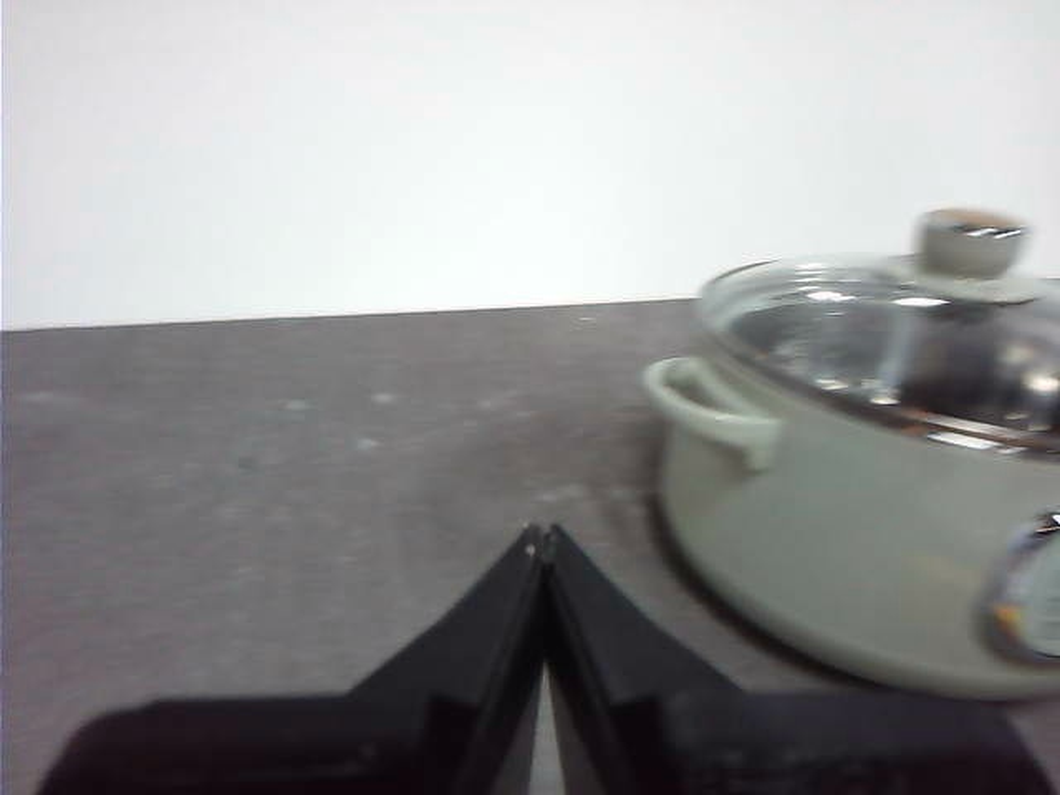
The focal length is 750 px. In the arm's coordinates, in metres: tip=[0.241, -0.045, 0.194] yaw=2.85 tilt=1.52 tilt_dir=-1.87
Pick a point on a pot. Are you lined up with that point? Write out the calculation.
Pot: at (858, 481)
Spot straight below the gripper: below the image
Gap right in the image ≈ 0.128 m
Gap up in the image ≈ 0.159 m
Image right, in the arm's axes = (cos(yaw), sin(yaw)) = (cos(2.85), sin(2.85)) = (-0.958, 0.287)
Image up, in the arm's axes = (-sin(yaw), cos(yaw)) = (-0.287, -0.958)
Move = gap right · image right + gap up · image up = 0.128 · (-0.958, 0.287) + 0.159 · (-0.287, -0.958) = (-0.168, -0.116) m
Target = tip + move = (0.241, -0.045) + (-0.168, -0.116) = (0.073, -0.161) m
Length of the move = √((-0.168)² + (-0.116)²) = 0.204 m
Lined up (within 0.02 m)? 0.204 ≥ 0.02, so no
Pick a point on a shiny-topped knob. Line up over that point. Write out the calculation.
Shiny-topped knob: at (966, 244)
Spot straight below the gripper: below the image
Gap right in the image ≈ 0.188 m
Gap up in the image ≈ 0.236 m
Image right, in the arm's axes = (cos(yaw), sin(yaw)) = (cos(2.85), sin(2.85)) = (-0.958, 0.287)
Image up, in the arm's axes = (-sin(yaw), cos(yaw)) = (-0.287, -0.958)
Move = gap right · image right + gap up · image up = 0.188 · (-0.958, 0.287) + 0.236 · (-0.287, -0.958) = (-0.248, -0.172) m
Target = tip + move = (0.241, -0.045) + (-0.248, -0.172) = (-0.007, -0.217) m
Length of the move = √((-0.248)² + (-0.172)²) = 0.302 m
Lined up before the move (within 0.02 m)? 0.302 ≥ 0.02, so no
